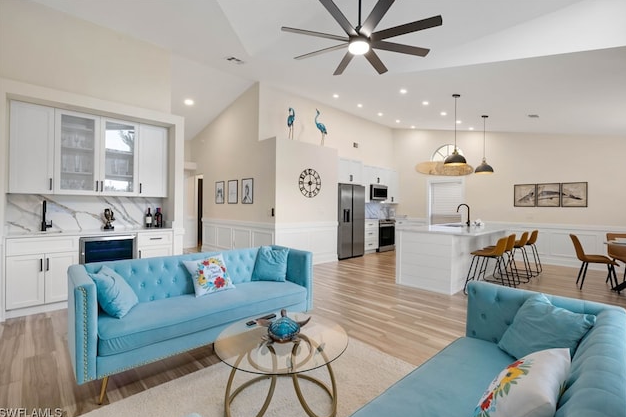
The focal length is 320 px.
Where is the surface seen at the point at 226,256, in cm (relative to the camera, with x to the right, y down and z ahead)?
(-92, 51, 337)

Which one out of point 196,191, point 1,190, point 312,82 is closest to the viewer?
point 1,190

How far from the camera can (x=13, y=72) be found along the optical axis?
12.4ft

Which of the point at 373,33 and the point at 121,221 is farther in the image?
the point at 121,221

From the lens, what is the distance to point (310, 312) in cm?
381

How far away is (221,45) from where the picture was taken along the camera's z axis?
5.02 meters

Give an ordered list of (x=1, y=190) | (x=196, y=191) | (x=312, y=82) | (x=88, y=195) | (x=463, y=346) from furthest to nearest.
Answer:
(x=196, y=191), (x=312, y=82), (x=88, y=195), (x=1, y=190), (x=463, y=346)

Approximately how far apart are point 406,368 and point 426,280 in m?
2.60

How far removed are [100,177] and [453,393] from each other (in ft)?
15.5

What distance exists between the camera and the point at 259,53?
515cm

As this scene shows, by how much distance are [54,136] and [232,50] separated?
9.17ft

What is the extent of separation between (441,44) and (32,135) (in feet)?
17.2

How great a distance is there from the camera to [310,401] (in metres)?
2.12

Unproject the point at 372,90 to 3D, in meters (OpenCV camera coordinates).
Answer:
(1.10, -2.18, 5.86)

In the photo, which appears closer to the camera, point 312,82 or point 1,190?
point 1,190

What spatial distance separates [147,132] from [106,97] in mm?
661

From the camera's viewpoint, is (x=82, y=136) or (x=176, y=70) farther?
(x=176, y=70)

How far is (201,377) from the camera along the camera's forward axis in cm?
241

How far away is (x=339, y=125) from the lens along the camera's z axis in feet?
26.3

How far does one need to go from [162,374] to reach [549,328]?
103 inches

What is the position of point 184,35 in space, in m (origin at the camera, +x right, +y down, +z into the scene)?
(-1.90, -2.56, 4.72)

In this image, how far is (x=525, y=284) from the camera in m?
5.27

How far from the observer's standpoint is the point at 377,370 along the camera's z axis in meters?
2.51
